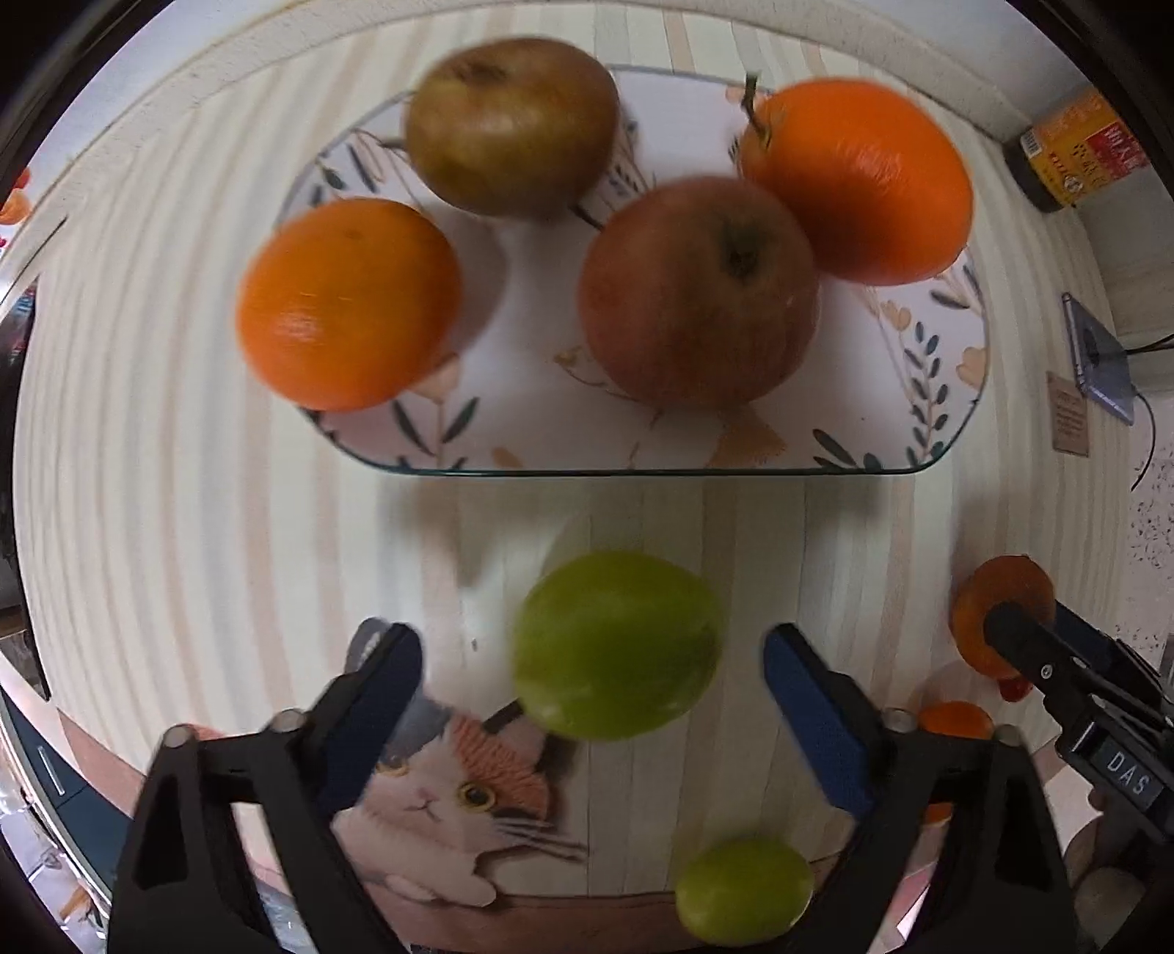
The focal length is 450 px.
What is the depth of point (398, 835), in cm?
15.0
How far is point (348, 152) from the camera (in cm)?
11.2
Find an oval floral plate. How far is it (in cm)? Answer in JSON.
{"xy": [886, 389], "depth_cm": 13.9}
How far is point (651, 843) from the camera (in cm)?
15.5
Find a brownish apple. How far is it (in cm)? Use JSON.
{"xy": [698, 286], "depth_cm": 7.9}
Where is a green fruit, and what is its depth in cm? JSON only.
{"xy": [617, 641], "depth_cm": 10.3}
